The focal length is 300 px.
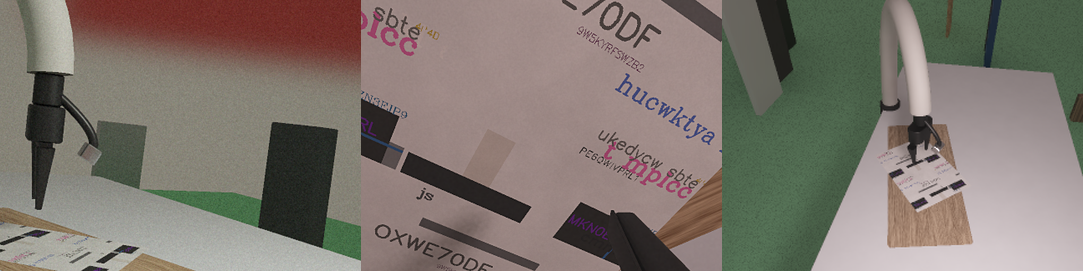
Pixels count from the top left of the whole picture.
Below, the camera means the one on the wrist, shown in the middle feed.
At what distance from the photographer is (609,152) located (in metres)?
0.148

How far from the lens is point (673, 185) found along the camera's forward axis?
6.23 inches

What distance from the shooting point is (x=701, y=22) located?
12.7 centimetres

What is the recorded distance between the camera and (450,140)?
0.138 metres

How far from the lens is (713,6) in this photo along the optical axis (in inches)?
4.90

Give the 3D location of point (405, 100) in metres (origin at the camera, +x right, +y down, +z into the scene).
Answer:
(-0.060, -0.015, 0.129)

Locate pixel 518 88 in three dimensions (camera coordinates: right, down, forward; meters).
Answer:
(-0.010, -0.020, 0.131)

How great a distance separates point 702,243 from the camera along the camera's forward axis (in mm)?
177

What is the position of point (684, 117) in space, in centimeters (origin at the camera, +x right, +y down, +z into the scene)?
(6.5, -0.8, 14.3)

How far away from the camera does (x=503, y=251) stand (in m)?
0.169

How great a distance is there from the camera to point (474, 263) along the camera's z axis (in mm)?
171

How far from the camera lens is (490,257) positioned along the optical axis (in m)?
0.170
